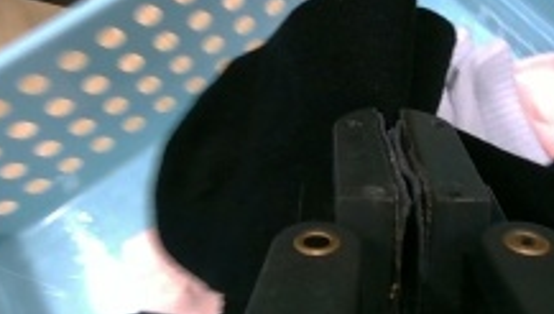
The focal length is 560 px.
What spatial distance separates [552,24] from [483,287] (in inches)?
8.14

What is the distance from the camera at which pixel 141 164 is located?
252 millimetres

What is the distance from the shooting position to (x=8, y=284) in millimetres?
245

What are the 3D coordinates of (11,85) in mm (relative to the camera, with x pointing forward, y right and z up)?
(192, -87, 24)

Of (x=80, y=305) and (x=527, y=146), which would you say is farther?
(x=80, y=305)

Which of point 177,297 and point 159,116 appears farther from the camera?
point 159,116

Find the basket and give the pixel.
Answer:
[116,82]

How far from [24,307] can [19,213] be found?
38 mm

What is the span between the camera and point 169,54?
218mm

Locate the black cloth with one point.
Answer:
[284,108]

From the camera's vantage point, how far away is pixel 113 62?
0.678ft

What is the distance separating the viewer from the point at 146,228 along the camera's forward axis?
0.756 ft

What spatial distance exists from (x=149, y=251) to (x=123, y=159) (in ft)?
0.15

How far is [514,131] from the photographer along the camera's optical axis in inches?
7.61

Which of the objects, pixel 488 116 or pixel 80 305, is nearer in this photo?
pixel 488 116

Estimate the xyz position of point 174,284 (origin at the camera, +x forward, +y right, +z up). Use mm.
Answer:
(220, -38, -48)

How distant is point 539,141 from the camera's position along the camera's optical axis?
0.652ft

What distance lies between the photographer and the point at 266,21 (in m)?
0.23

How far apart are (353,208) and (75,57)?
0.15 meters
